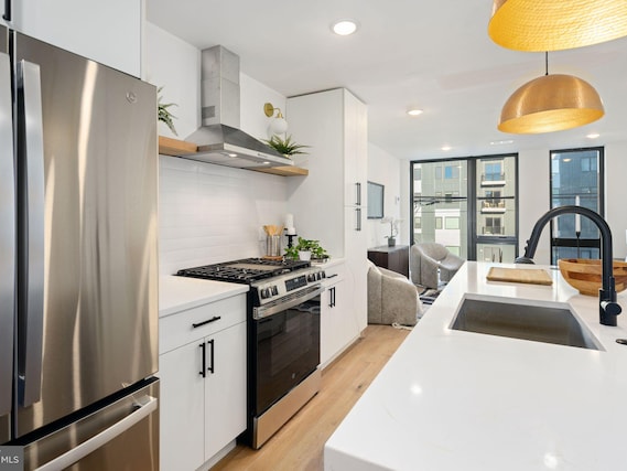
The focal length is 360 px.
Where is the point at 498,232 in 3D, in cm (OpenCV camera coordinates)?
(347, -6, 697)

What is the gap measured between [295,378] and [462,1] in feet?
7.93

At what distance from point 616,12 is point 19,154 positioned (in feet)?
5.34

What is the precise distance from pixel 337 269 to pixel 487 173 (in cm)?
514

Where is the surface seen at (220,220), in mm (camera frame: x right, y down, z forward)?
(-705, -117, 2734)

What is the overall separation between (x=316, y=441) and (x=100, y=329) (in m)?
1.52

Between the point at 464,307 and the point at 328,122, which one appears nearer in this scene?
the point at 464,307

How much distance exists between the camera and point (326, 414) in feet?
7.94

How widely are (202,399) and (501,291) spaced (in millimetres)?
1506

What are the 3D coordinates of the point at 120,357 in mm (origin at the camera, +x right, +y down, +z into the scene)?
(-642, 407, 1185)

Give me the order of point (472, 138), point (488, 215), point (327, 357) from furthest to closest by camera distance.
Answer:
point (488, 215)
point (472, 138)
point (327, 357)

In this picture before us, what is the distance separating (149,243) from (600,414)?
4.21 feet

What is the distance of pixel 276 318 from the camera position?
2.16 m

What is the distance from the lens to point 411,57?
8.82 ft

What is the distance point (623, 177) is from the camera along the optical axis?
5.92m

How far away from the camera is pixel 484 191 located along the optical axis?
7.03m

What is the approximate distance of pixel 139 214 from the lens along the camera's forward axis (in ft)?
4.06

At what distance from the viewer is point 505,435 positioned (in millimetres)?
594

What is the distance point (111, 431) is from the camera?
1.13 m

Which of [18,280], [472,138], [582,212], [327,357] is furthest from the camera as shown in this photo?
[472,138]

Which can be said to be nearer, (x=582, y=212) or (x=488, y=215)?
(x=582, y=212)

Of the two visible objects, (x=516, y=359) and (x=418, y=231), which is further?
(x=418, y=231)

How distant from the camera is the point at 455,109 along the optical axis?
4062mm
